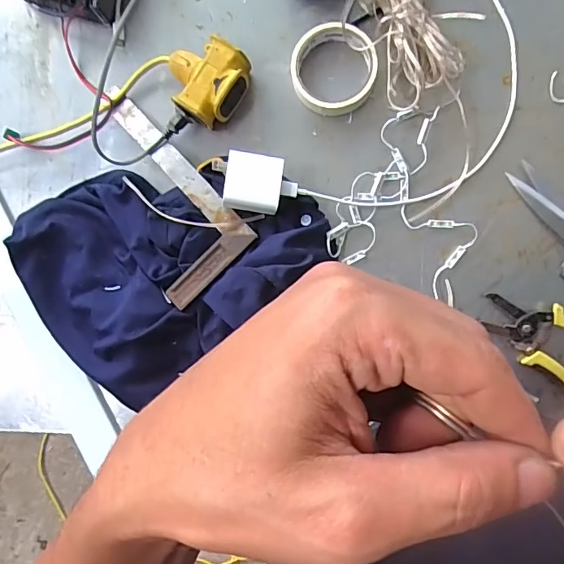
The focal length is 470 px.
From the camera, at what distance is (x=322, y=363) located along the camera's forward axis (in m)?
0.12

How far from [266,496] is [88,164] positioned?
0.53 m

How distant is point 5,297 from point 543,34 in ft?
2.21

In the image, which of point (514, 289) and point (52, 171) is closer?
point (514, 289)

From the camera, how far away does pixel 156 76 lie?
1.754 feet

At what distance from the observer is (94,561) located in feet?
0.54

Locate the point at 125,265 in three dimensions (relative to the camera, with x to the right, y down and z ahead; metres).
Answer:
(-0.173, -0.018, 0.522)

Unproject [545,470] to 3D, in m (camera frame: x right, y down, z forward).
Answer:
(0.073, 0.052, 0.130)

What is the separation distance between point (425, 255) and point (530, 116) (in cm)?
18.3

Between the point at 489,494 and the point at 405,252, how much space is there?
0.40 meters

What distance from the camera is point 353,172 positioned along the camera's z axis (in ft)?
1.72

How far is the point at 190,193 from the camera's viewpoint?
1.663ft

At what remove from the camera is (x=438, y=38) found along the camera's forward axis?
18.85 inches

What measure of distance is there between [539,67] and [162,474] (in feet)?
1.82

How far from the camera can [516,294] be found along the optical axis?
1.656ft

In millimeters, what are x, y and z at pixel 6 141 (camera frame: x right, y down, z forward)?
(-315, -162, 541)

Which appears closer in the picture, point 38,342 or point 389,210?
point 389,210

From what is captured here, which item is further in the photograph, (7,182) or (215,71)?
(7,182)

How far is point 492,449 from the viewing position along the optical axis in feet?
0.42

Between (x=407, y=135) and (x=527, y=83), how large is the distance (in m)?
0.14

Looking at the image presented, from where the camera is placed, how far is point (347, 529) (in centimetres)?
11.3
